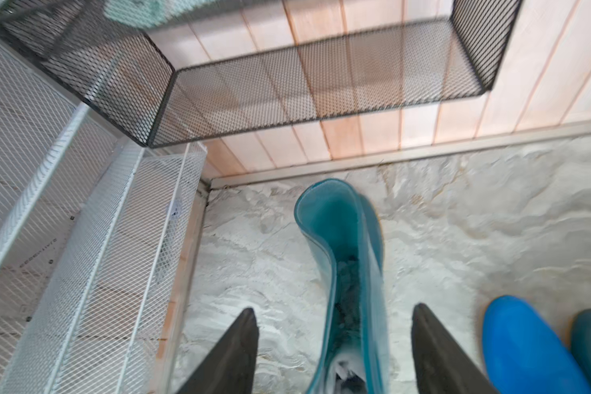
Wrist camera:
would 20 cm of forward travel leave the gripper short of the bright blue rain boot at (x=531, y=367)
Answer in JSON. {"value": false}
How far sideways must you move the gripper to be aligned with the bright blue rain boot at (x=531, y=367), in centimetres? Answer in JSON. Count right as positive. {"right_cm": 21.2}
